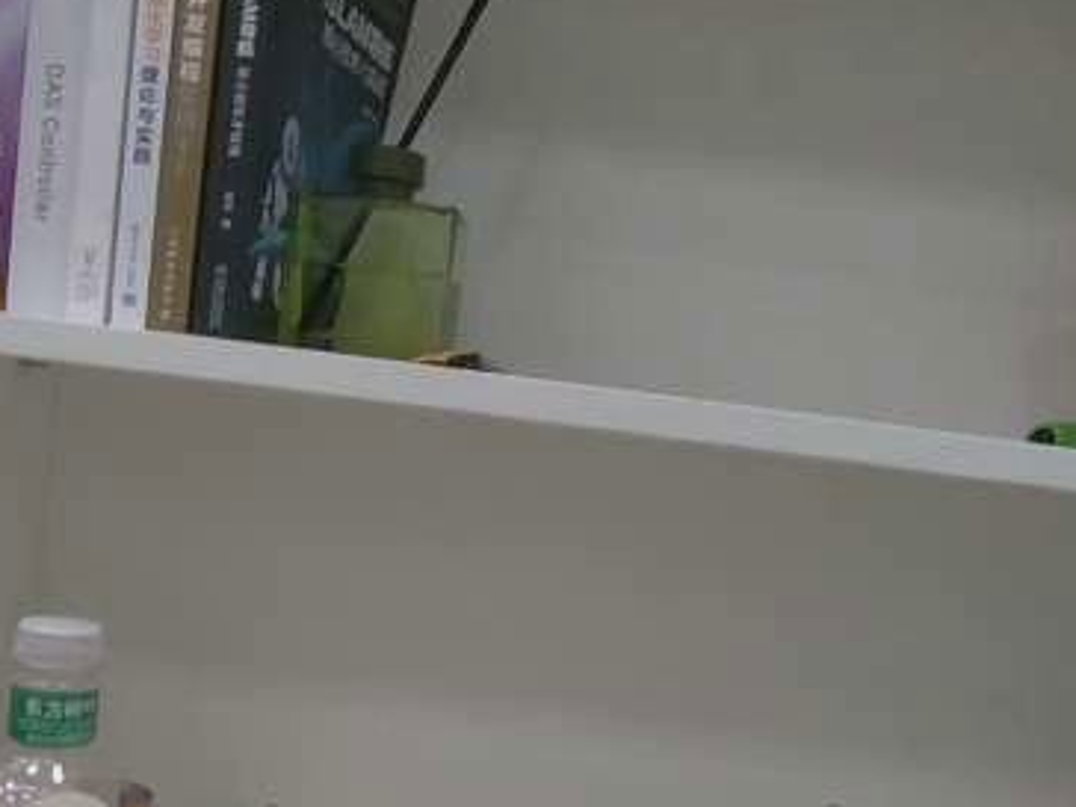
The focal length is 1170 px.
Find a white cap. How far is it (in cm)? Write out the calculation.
Location: (48, 642)
Opposite edges: (13, 644), (101, 644)
Size in the image = 101 − 13 = 88 px
Physical size ≈ 4.0 cm
Distance from the camera = focal length × physical size / size in the image = 1170 × 4.0 / 88 = 53.2 cm
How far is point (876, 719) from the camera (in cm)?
76.7
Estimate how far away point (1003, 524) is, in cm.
75.2
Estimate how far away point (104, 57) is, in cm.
55.1
